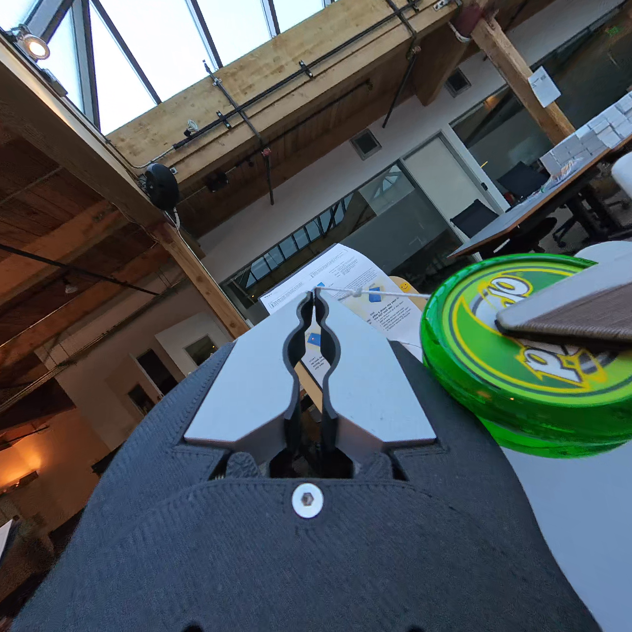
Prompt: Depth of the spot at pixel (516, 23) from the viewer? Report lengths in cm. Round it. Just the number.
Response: 482

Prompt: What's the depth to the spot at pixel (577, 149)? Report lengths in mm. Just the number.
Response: 2344

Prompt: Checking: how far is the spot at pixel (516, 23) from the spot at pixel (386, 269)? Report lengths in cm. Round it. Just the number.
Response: 513

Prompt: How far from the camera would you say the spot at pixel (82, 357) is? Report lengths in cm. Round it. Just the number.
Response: 445

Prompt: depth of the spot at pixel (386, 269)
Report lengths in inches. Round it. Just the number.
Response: 179

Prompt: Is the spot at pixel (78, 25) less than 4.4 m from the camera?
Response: yes

